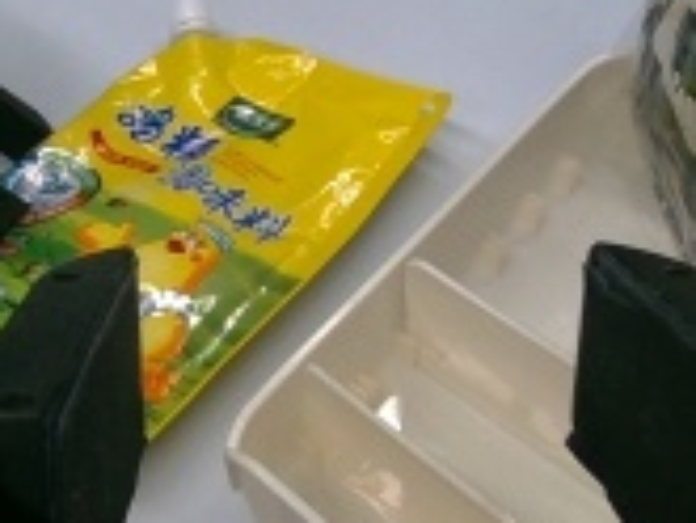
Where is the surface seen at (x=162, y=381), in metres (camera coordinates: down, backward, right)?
(0.040, -0.303, -0.062)

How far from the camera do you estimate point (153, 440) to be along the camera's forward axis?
0.308 meters

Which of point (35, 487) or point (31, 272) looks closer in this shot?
point (35, 487)

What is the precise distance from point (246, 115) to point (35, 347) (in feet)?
1.039

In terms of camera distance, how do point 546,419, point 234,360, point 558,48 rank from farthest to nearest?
point 558,48 > point 234,360 > point 546,419

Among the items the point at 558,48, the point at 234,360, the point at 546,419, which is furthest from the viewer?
the point at 558,48

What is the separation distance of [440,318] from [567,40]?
0.194m

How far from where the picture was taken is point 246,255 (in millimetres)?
336

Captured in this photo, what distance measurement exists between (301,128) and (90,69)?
11.2 cm

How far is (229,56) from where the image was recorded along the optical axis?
1.326 ft

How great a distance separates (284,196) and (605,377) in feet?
0.881

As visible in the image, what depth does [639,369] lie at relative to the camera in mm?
90

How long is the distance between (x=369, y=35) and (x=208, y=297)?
0.556ft

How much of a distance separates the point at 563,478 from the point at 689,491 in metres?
0.219

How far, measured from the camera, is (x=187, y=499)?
296 millimetres

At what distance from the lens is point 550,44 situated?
422mm

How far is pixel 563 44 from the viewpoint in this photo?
0.421 metres

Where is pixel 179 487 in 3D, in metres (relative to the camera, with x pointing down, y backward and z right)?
(0.074, -0.299, -0.056)

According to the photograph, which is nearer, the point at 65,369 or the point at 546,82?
the point at 65,369

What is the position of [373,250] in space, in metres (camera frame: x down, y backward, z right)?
(-0.004, -0.355, 0.009)

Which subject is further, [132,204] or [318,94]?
[318,94]

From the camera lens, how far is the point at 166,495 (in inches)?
11.67

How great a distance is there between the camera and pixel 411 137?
0.366 metres
